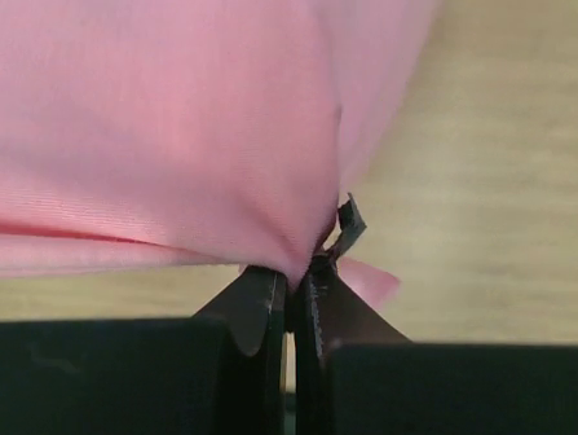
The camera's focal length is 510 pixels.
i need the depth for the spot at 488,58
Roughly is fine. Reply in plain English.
It's 345 mm away.
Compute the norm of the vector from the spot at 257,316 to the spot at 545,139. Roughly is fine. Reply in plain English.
338 mm or so.
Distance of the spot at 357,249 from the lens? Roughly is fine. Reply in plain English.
Roughly 383 mm.
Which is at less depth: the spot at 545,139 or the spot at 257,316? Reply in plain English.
It looks like the spot at 257,316 is nearer.
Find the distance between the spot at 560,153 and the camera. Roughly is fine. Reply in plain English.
I'd estimate 358 mm.
